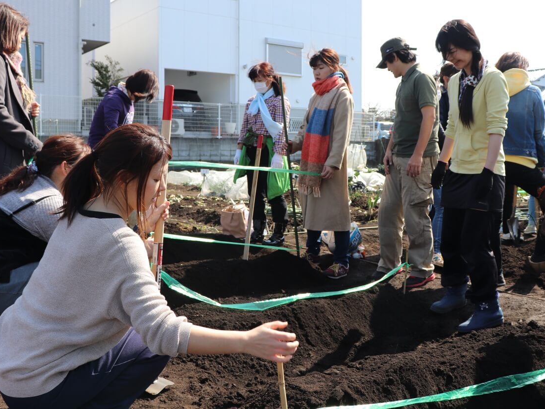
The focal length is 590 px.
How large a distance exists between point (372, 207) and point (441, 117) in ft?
8.87

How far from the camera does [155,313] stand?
5.69 ft

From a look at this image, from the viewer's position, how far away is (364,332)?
3.87 meters

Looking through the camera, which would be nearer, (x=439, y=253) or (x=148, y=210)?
(x=148, y=210)

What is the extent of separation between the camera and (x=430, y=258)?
15.4 ft

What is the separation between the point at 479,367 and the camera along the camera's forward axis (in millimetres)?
2943

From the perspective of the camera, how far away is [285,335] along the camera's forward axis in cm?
171

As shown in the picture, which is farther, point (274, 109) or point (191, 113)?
point (191, 113)

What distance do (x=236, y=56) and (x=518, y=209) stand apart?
1588 centimetres

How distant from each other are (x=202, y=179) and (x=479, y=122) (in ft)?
28.1

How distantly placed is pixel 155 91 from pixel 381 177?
249 inches

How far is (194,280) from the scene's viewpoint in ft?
15.1

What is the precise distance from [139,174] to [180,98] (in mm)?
20016

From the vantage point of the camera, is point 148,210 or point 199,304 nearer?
point 148,210

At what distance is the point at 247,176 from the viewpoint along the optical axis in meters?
6.80

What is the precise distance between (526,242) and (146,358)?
5.24m

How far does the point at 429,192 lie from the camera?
4.54 metres

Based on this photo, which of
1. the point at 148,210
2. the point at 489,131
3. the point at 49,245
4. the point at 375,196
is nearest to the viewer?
the point at 49,245

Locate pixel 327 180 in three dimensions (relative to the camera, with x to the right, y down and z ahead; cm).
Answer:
(47, -20, 494)

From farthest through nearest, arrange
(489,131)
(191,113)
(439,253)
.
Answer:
(191,113) → (439,253) → (489,131)

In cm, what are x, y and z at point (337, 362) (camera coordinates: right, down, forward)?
(39, 94, 350)

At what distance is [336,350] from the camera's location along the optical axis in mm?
3663

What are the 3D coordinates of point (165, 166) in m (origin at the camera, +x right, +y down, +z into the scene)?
(-0.38, -0.14, 2.07)
